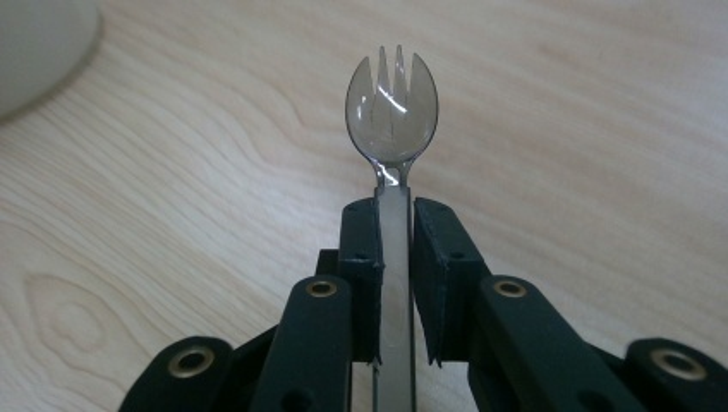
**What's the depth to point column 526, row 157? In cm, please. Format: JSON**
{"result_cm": 16.1}

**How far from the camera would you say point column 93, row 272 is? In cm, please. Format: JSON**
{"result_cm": 14.8}

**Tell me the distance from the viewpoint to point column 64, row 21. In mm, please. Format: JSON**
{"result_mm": 189}

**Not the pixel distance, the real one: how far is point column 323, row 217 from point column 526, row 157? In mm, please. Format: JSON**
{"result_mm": 91}

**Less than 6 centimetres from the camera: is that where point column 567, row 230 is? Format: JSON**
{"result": false}

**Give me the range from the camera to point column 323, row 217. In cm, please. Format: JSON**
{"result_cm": 15.3}

